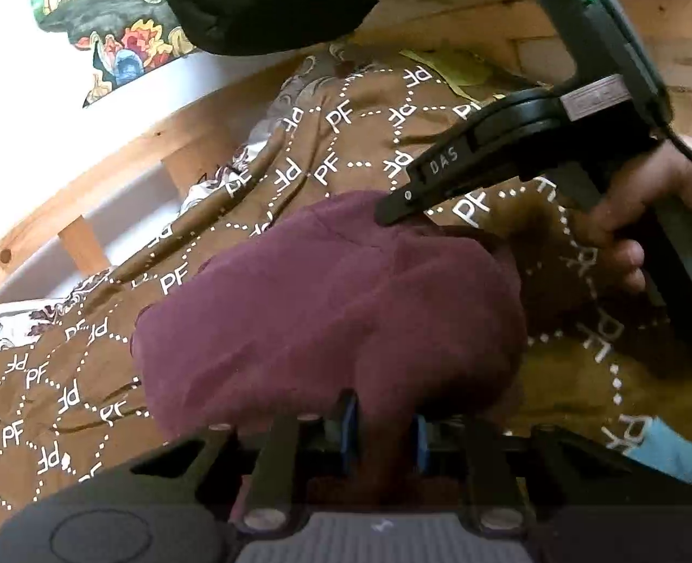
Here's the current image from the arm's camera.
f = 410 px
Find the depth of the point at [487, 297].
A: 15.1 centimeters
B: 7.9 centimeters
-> A
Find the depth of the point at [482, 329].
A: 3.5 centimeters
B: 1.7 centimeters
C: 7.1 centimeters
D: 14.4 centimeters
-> D
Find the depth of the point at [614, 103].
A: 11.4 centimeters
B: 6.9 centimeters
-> A
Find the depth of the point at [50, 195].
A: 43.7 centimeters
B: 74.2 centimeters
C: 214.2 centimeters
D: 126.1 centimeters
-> A
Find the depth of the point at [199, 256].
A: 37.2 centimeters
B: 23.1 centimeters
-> A
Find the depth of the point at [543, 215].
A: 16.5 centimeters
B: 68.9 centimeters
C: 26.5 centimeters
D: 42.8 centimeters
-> C
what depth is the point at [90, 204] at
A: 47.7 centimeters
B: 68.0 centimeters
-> A
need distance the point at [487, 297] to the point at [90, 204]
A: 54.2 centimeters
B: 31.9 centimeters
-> A
